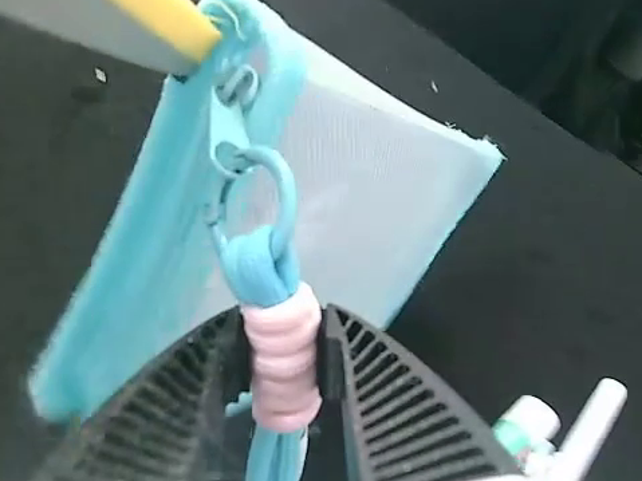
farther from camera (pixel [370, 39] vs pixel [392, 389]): pixel [370, 39]
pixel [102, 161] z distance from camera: 34.2 centimetres
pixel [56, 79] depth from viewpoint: 36.6 centimetres
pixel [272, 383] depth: 12.9 centimetres
